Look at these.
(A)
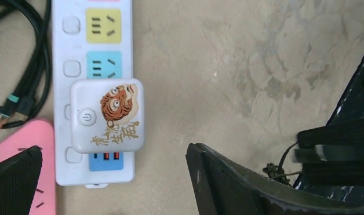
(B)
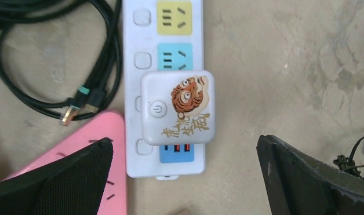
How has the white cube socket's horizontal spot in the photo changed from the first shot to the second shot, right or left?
Right

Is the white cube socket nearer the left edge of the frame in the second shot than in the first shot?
No

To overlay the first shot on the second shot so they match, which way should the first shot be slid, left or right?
Right

